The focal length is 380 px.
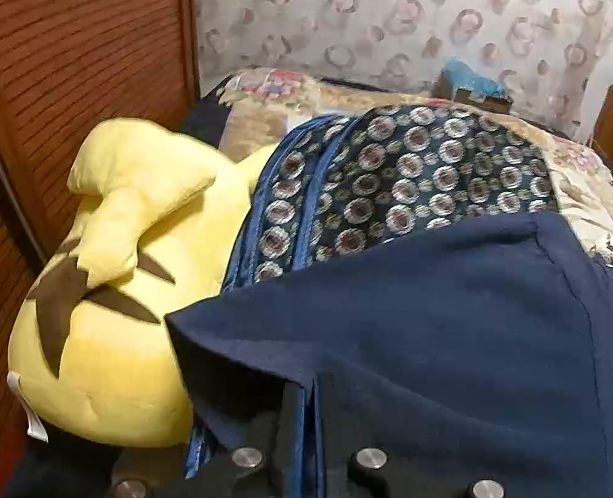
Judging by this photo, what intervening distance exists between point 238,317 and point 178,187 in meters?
0.253

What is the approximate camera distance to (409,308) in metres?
0.154

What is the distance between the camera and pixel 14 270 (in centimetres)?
47.1

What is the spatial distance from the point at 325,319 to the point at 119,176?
0.953 ft

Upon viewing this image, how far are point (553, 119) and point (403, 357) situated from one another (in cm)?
219.5

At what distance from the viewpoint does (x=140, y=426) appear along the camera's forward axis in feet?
0.883

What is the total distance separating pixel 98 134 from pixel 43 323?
223mm

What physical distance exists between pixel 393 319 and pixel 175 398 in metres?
0.222

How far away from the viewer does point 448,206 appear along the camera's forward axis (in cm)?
20.2

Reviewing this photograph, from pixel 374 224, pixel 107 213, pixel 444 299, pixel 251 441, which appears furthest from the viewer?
pixel 107 213

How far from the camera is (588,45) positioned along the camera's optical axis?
1.339m

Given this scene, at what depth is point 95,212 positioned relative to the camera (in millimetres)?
315

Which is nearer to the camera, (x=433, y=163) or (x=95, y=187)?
(x=433, y=163)

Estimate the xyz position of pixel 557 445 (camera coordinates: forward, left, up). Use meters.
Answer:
(0.104, -0.096, -0.072)

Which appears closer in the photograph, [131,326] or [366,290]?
[366,290]

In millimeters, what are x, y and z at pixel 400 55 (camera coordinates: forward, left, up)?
(1681, -465, 989)

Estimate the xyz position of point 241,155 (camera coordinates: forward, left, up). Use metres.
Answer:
(0.777, 0.138, 0.201)

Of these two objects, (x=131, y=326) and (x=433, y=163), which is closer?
(x=433, y=163)

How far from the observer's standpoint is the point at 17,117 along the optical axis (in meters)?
0.393

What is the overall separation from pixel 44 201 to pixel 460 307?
60.1 centimetres

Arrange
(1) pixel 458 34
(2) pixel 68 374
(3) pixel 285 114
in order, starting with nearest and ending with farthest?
(2) pixel 68 374, (3) pixel 285 114, (1) pixel 458 34

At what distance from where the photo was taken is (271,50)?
5.705ft

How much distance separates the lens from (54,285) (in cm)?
26.8
